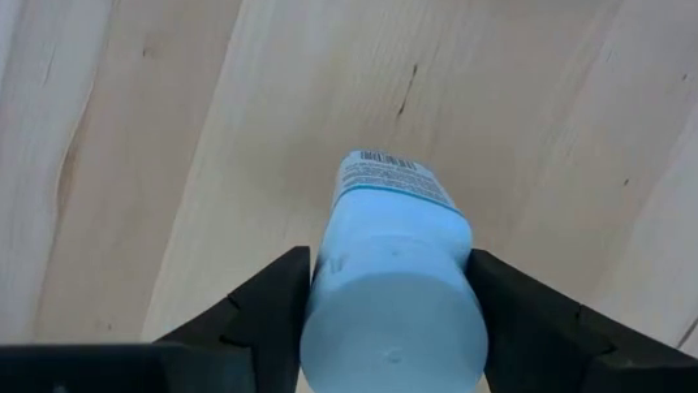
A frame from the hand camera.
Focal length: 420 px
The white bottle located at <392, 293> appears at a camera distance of 0.084 m.
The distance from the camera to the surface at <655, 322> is 0.192 m.
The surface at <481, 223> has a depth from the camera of 0.183 m.
